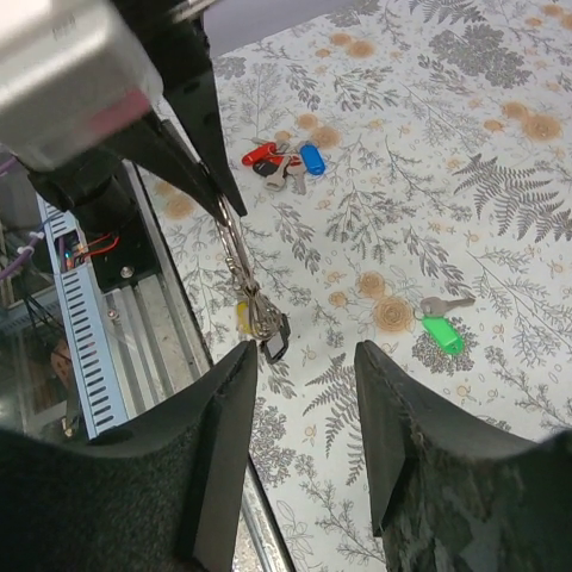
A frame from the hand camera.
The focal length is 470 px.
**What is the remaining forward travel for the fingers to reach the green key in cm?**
18.2 centimeters

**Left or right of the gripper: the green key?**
right

